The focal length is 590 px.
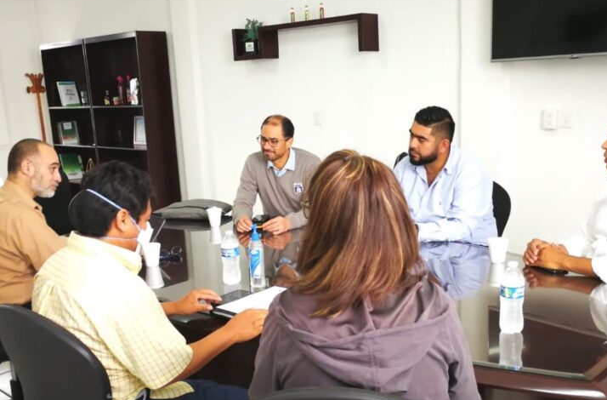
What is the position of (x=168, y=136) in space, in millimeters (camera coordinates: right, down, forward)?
(-1226, -578, 5419)

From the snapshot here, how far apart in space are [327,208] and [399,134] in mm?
2979

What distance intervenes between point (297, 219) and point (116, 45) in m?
3.84

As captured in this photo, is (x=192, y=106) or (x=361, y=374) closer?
(x=361, y=374)

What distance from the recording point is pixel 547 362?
4.31ft

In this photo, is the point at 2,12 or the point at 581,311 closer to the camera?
the point at 581,311

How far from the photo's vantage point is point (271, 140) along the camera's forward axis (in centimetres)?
300

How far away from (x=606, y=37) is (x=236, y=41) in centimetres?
273

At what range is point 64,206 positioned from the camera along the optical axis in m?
3.69

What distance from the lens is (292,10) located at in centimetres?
436

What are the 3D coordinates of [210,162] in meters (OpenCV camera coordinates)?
(-0.83, -0.33, 5.28)

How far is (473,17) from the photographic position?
11.2 ft

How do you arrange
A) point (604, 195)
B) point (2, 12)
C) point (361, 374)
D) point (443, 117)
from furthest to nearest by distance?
1. point (2, 12)
2. point (443, 117)
3. point (604, 195)
4. point (361, 374)

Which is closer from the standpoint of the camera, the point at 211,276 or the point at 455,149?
the point at 211,276

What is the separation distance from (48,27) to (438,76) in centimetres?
485

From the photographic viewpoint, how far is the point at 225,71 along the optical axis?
16.5ft

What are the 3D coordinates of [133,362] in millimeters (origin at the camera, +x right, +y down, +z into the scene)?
(-401, 385, 1426)

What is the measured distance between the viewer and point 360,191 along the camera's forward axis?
1.06 meters

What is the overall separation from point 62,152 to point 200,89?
2.21 metres

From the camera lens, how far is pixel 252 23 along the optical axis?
4503 millimetres

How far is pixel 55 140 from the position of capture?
255 inches

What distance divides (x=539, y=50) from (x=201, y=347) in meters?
2.47

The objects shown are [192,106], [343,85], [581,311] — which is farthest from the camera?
[192,106]
